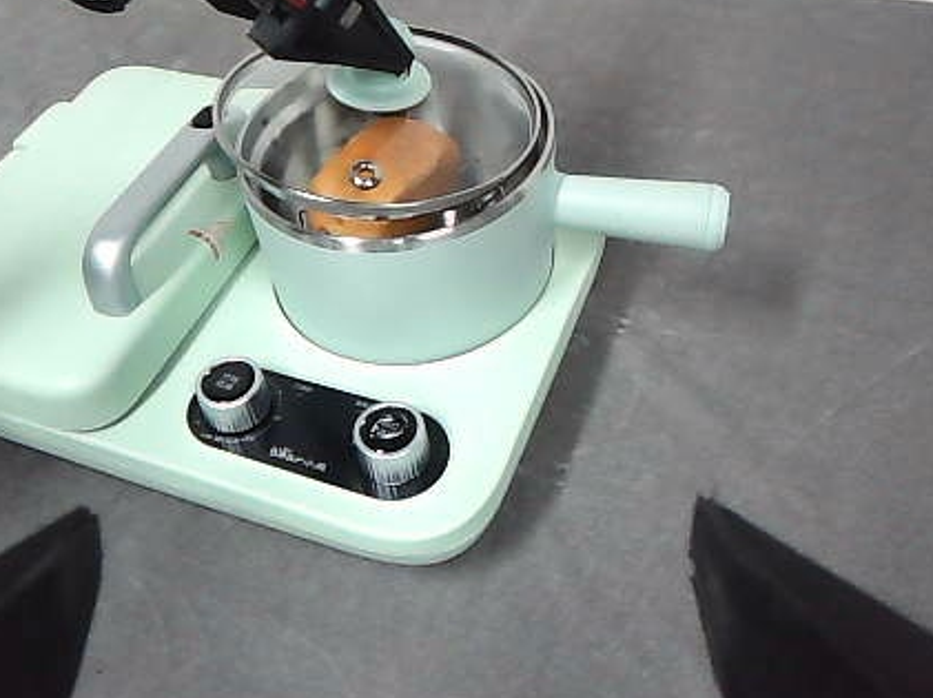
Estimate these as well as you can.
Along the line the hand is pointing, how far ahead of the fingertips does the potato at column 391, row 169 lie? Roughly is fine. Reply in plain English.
Around 36 centimetres forward.
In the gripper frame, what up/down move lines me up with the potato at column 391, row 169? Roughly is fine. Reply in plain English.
You'd move 4 centimetres down.
